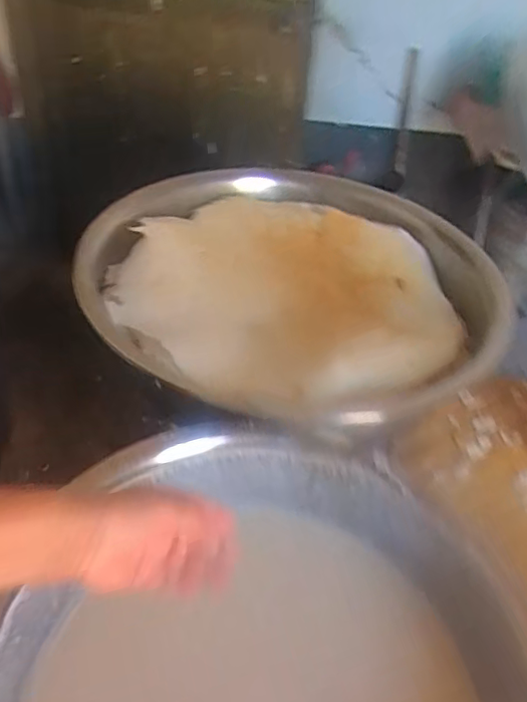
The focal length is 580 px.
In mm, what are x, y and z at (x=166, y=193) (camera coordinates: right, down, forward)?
(-177, -287, 1061)

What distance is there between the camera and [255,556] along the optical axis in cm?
76.6

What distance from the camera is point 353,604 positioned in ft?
2.416

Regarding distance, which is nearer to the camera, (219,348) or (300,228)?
(219,348)

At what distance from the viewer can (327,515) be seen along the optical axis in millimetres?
768

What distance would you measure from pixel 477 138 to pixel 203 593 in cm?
164.3

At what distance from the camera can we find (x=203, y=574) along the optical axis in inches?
17.94

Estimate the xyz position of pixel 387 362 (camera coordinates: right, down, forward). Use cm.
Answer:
(17.6, 1.5, 82.6)

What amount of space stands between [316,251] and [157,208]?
0.303m

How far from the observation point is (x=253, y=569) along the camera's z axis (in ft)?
2.497

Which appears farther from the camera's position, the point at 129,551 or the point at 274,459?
the point at 274,459

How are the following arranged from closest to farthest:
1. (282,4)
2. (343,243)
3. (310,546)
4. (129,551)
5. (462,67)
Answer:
(129,551) → (310,546) → (343,243) → (282,4) → (462,67)

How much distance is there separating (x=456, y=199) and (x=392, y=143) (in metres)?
0.282

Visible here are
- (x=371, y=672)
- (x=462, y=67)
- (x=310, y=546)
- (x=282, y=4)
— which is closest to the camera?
(x=371, y=672)

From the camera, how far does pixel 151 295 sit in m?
0.882

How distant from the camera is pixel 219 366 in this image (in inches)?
30.56

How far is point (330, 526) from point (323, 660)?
0.156m

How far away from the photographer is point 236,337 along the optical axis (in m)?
0.842

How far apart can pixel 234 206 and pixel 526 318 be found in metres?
1.497

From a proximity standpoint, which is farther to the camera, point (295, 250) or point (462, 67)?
point (462, 67)

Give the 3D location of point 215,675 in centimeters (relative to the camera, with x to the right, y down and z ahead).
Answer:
(-5.8, 39.0, 70.7)

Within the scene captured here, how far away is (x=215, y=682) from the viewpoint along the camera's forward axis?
0.700 m

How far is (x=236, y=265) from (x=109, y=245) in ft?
0.727
